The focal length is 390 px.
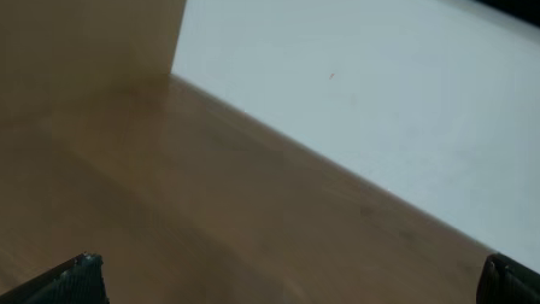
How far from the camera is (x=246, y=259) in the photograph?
1.744ft

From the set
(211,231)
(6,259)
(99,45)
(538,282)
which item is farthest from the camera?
(99,45)

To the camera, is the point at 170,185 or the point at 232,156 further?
the point at 232,156

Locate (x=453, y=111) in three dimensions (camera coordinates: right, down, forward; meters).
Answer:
(0.319, -0.070, 0.662)

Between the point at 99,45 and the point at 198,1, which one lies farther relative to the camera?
the point at 198,1

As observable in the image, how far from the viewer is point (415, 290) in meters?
0.579

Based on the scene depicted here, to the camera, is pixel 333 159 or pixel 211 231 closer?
pixel 211 231

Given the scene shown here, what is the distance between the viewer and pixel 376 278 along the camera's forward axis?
0.576 metres

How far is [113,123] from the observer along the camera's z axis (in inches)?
27.04

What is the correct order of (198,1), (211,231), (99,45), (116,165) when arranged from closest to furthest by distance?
(211,231)
(116,165)
(99,45)
(198,1)

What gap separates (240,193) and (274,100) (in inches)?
10.11

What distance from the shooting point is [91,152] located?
611 mm

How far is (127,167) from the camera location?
0.608m

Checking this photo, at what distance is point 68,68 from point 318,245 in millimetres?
497

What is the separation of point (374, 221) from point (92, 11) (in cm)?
58.9

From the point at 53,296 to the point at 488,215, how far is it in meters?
0.772

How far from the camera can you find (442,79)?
2.132ft

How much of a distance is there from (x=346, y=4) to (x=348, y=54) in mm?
89

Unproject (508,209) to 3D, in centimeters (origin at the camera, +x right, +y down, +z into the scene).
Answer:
(42.8, 10.3, 68.4)

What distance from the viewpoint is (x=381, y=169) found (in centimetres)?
76.6

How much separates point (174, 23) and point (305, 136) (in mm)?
366

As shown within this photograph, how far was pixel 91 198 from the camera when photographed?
53.7cm

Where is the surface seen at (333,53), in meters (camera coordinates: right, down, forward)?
(0.119, -0.184, 0.721)
